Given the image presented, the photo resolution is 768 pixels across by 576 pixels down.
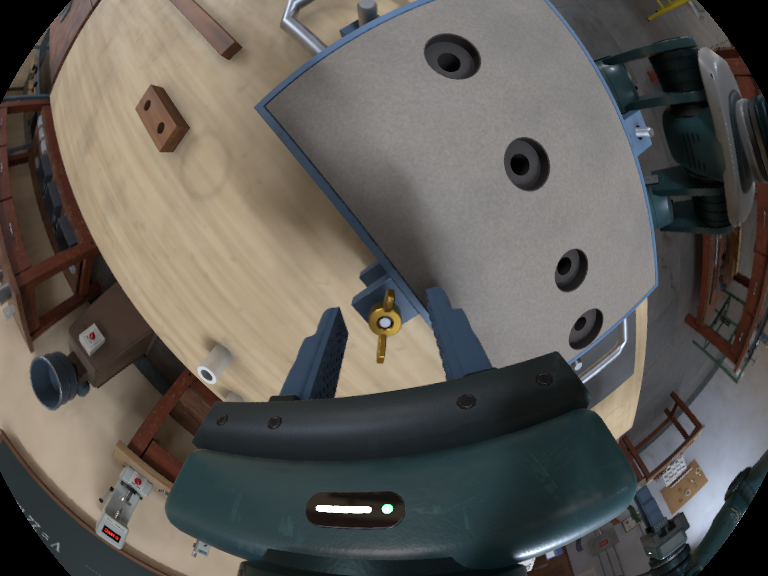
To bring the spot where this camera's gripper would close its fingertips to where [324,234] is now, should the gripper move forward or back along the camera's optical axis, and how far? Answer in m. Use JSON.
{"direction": "forward", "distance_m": 0.083}

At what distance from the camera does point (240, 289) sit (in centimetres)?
25.9

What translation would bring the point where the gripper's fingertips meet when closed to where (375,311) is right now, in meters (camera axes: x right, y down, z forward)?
(-0.005, -0.002, -0.013)

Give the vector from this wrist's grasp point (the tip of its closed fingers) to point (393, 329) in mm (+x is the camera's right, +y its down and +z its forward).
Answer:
(5, 9, -8)

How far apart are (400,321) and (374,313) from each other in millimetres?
15

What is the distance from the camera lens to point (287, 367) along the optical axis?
302mm

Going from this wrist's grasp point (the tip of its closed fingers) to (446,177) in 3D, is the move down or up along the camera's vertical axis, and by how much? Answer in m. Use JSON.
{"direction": "up", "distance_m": 0.073}

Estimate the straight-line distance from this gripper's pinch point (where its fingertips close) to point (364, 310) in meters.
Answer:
0.013

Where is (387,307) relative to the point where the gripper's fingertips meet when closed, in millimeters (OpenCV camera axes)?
(1, -5, -26)

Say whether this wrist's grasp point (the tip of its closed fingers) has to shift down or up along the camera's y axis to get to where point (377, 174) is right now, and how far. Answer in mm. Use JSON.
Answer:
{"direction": "up", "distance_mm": 73}

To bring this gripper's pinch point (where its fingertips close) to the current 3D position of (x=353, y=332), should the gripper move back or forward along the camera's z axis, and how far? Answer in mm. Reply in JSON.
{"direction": "forward", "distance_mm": 126}

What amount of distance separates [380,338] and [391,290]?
0.102 feet

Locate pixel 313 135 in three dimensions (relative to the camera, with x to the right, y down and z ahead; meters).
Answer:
(-0.037, -0.080, 0.115)

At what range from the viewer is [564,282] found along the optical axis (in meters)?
0.158

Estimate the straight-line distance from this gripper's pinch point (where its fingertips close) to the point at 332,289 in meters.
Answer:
0.119

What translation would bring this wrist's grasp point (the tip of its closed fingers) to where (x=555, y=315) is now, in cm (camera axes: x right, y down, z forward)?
(12.4, 0.6, 0.6)

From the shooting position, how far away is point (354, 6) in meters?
0.138

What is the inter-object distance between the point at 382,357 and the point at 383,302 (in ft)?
0.102

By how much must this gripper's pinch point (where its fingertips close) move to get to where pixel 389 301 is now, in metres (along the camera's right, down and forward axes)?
(0.002, -0.008, -0.027)

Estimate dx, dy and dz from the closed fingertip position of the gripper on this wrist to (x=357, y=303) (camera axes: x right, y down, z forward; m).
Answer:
(-0.017, -0.005, 0.002)
